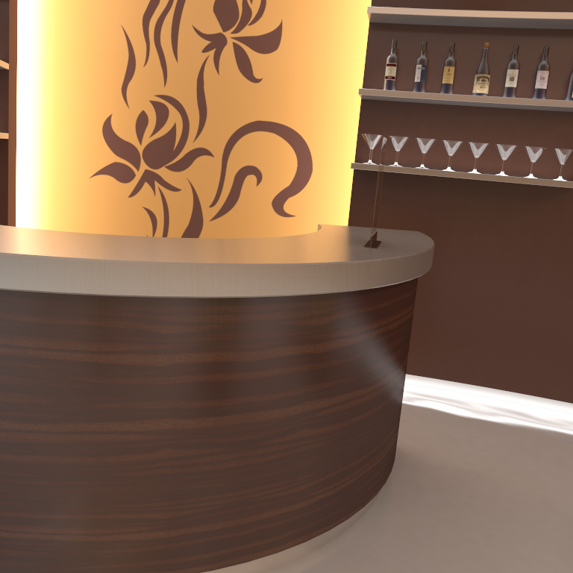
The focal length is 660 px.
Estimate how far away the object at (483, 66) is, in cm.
376.1
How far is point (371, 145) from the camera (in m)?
3.907
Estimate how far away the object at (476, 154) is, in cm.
384.8
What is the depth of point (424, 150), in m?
3.848
